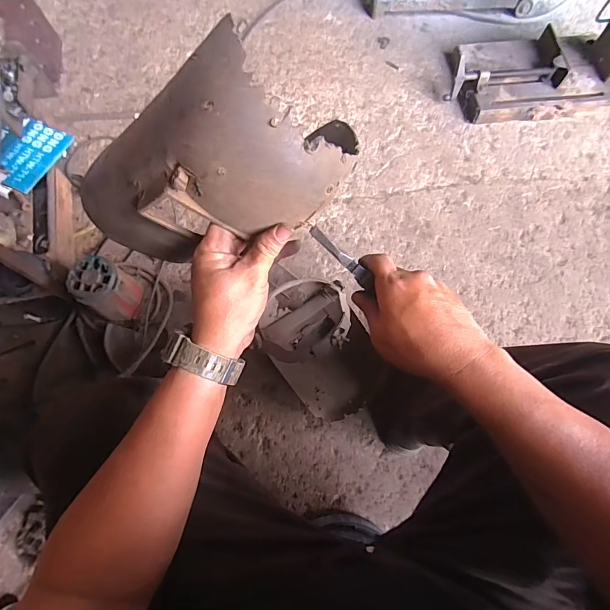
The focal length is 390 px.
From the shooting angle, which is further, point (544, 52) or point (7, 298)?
point (544, 52)

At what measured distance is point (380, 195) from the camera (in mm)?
1026

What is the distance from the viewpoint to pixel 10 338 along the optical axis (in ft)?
2.94

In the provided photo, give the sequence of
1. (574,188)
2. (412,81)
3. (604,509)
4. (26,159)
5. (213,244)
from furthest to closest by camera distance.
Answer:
(412,81), (574,188), (26,159), (213,244), (604,509)

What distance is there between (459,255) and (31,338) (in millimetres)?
1027

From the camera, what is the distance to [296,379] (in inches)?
32.50

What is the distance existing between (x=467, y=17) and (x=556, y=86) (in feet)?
1.32

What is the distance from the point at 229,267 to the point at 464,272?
0.76 metres

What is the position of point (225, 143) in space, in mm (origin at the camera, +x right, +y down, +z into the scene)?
(-58, -119, 292)

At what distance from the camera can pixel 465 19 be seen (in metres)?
1.23

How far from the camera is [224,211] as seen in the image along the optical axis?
0.34m

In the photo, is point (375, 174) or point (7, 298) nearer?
point (7, 298)

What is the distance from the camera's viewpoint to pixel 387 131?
1091 millimetres

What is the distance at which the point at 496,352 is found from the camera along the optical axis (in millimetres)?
309

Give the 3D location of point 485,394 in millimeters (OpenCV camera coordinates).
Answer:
(137, 68, 292)

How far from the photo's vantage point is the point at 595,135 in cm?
107.8

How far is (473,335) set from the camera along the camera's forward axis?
1.041 ft

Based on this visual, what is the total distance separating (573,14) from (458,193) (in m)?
0.80

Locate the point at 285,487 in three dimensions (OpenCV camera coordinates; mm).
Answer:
(-39, 372, 799)

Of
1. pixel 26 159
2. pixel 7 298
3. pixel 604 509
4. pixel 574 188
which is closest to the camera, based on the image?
pixel 604 509

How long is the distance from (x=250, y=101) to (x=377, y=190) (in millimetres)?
798

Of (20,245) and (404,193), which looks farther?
(404,193)

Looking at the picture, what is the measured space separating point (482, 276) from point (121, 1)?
1390mm
